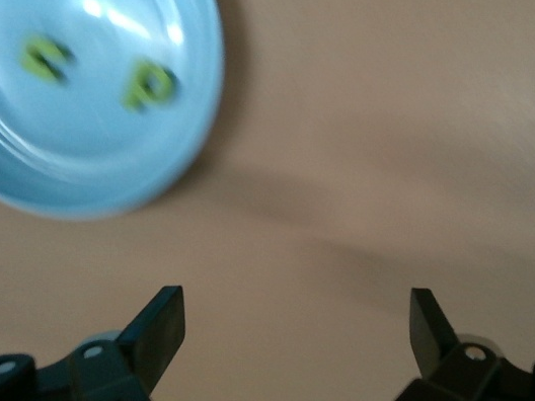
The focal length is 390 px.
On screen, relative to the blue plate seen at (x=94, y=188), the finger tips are lower.
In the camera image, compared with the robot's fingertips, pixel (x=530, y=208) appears higher.
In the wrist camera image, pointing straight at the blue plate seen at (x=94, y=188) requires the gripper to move up.
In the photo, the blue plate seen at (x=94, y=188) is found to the left of the gripper.
